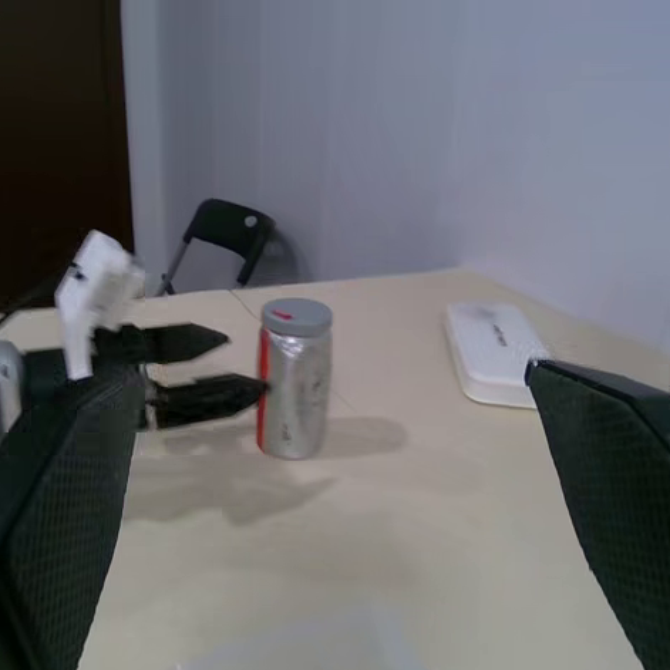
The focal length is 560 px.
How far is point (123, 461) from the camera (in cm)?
8.9
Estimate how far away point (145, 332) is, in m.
0.369
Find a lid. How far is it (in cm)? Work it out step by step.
Pixel: (286, 316)
Edge pixels: (262, 317), (332, 317)
Size in pixels = 332 - 262 = 70 px
True size ≈ 4.8 cm
Distance = focal length · true size / size in pixels = 560 · 4.8 / 70 = 38.4 cm
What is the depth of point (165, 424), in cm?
33.8
